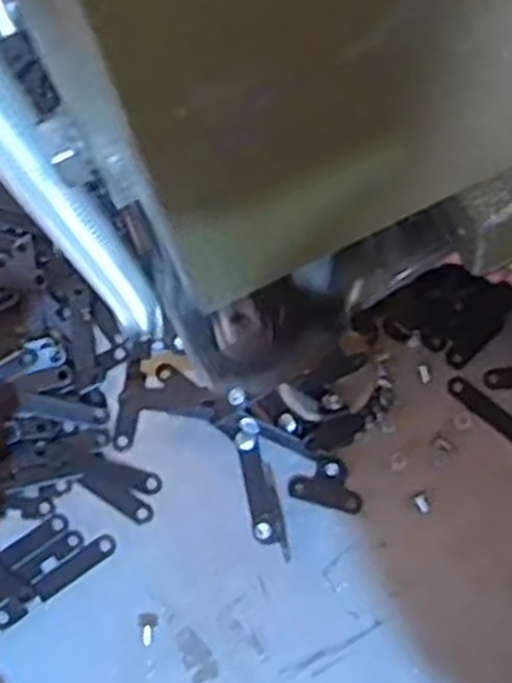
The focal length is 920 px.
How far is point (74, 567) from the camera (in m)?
0.351
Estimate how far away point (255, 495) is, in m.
0.359
